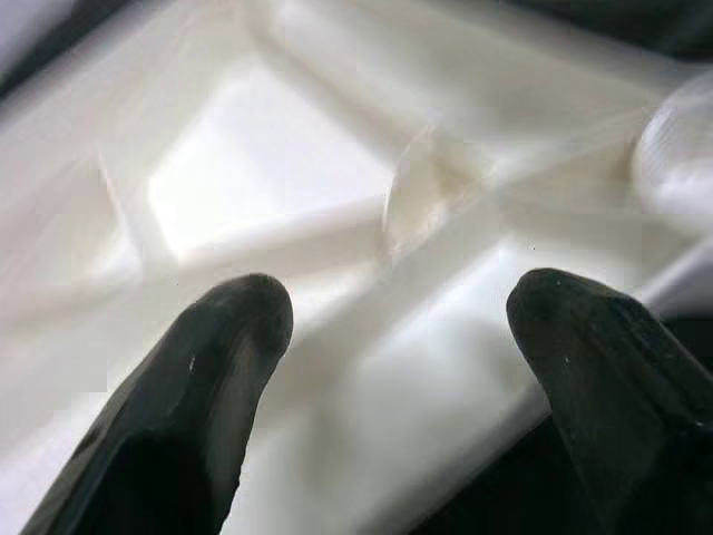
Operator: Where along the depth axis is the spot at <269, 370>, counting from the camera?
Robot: 9.0 cm.
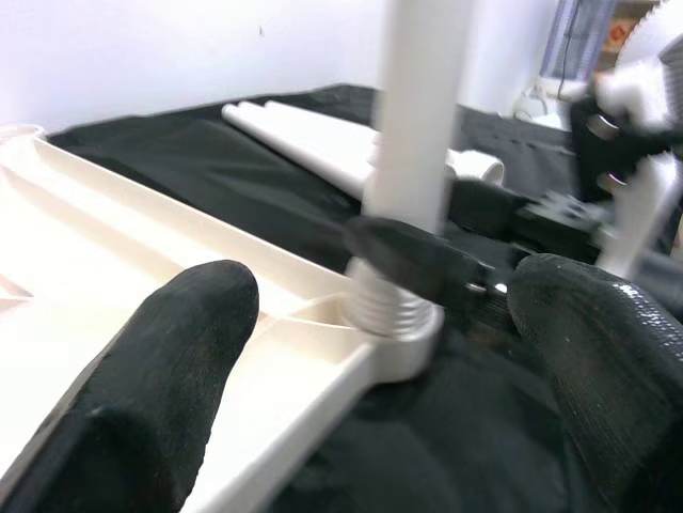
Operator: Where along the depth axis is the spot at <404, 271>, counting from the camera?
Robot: 16.6 cm.
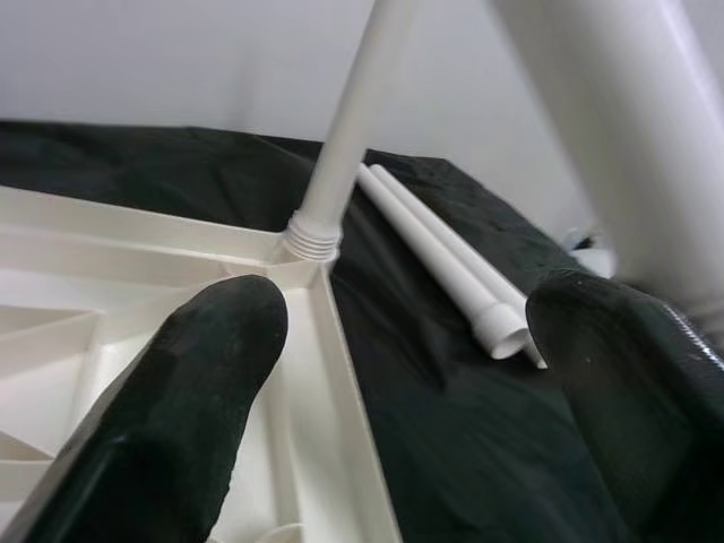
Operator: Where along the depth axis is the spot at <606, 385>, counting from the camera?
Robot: 7.4 cm.
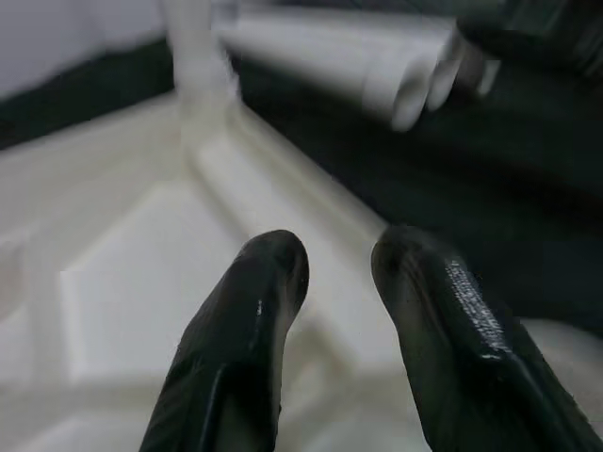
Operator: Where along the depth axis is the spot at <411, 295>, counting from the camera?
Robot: 7.5 cm.
